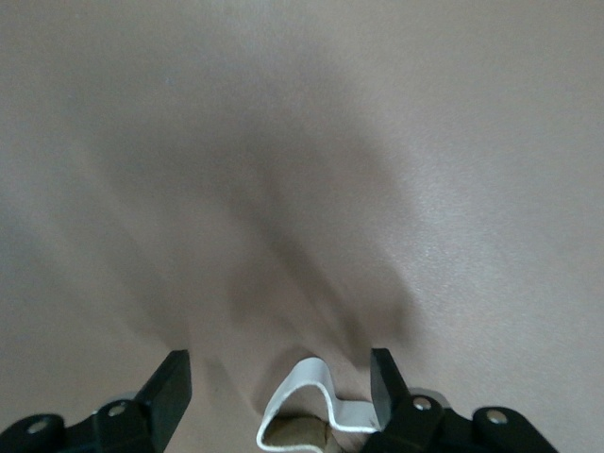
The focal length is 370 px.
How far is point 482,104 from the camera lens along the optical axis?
140 mm

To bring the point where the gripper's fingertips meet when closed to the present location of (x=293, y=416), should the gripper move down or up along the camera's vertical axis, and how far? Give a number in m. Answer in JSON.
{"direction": "down", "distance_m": 0.025}

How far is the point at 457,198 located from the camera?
0.477 feet

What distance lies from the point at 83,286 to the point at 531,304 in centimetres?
19.5

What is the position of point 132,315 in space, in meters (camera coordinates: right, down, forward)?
(-0.078, 0.040, 0.166)

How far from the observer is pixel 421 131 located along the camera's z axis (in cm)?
14.4

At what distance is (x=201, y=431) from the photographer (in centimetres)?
16.9

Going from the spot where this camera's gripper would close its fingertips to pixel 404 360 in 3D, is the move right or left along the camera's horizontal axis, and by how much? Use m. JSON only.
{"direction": "right", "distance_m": 0.054}

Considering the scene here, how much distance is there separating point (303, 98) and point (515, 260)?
0.108 meters

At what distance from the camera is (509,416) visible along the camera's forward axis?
98mm

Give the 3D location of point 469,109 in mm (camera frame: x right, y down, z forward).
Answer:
(64, -46, 141)

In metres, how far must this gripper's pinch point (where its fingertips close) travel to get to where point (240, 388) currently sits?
0.022

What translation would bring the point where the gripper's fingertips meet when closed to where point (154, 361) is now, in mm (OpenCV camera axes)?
(-58, 2, 4)

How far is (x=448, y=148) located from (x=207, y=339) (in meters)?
0.131

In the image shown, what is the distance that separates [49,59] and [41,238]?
0.079 meters

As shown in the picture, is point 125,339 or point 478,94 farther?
point 125,339

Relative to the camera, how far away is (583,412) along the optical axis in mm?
150

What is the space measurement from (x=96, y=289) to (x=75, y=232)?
2.7 cm

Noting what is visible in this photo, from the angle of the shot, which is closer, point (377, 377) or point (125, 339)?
point (377, 377)

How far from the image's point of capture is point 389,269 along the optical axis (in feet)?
0.497

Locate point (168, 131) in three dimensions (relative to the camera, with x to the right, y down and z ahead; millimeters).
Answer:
(-58, -41, 154)

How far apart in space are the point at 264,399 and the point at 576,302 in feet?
0.450

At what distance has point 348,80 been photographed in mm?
144

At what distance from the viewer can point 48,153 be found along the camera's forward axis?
16.1 cm
